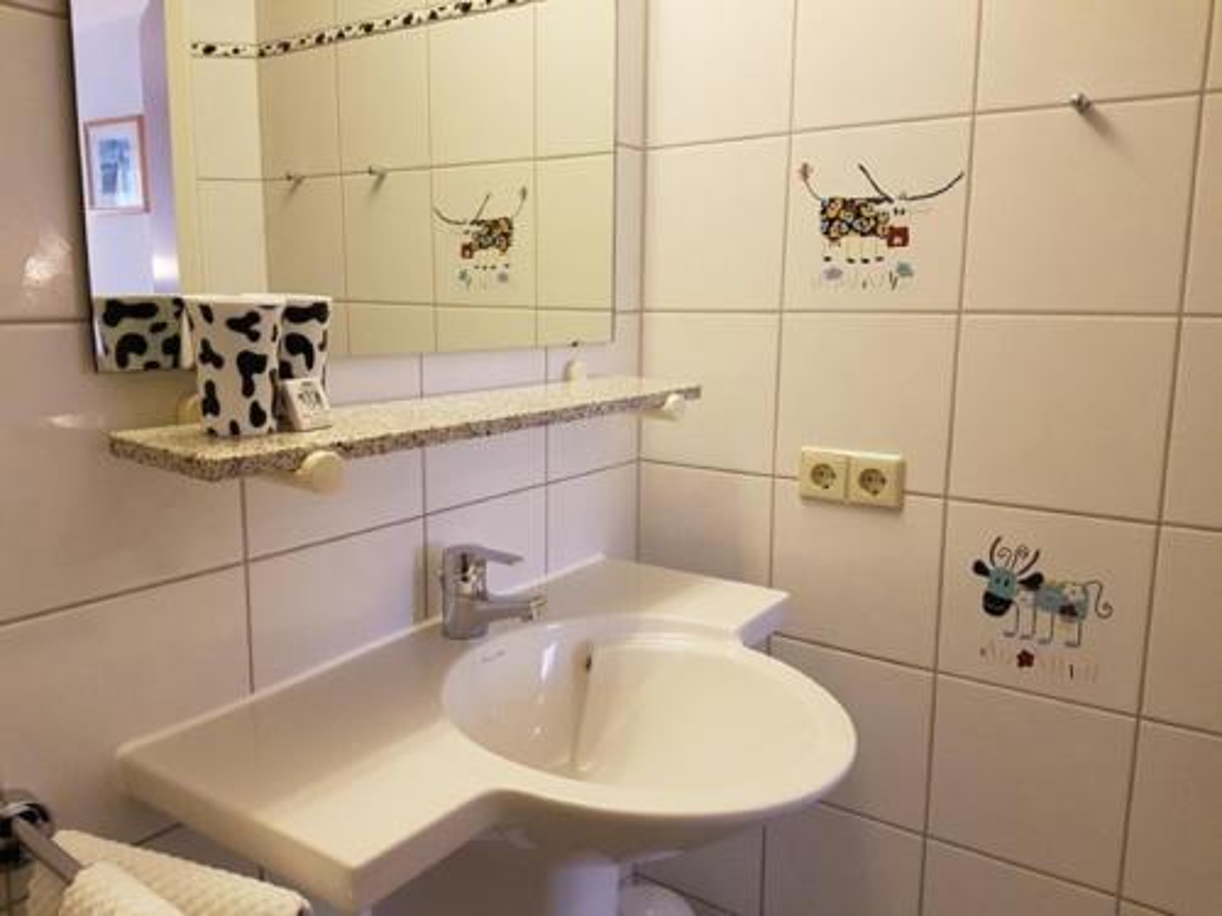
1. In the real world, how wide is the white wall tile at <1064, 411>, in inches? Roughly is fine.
9in.
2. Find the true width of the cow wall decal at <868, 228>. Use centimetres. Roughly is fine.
18cm.
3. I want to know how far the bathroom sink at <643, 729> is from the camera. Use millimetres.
1540mm.
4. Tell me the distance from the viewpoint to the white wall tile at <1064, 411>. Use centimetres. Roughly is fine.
149cm.
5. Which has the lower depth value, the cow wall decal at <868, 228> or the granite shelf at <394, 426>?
The granite shelf.
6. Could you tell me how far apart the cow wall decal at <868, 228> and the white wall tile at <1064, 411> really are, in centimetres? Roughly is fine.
32cm.
